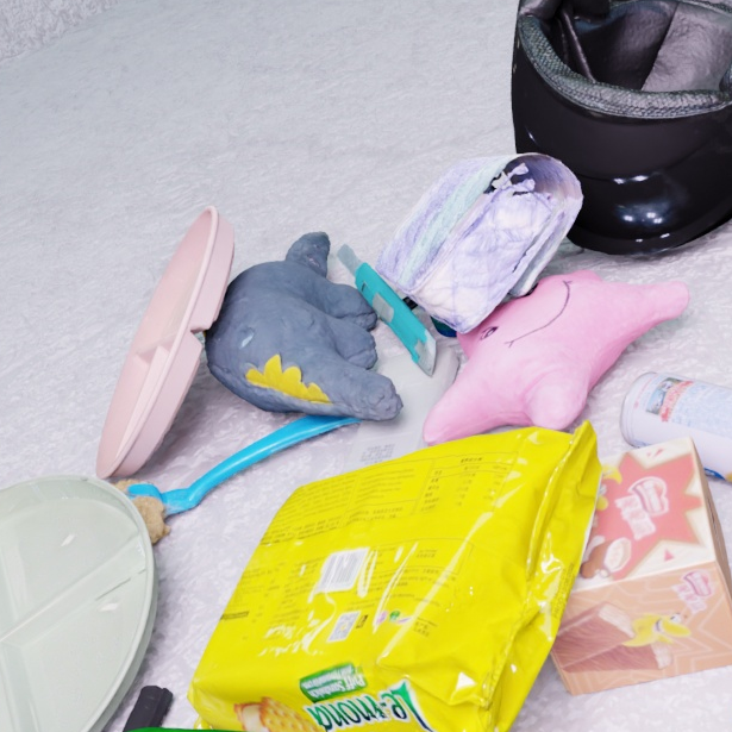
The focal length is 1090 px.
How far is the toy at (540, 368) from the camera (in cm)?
75.8
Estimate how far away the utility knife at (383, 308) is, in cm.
86.4
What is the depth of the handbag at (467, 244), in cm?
80.8
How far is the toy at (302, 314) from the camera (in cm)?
87.3
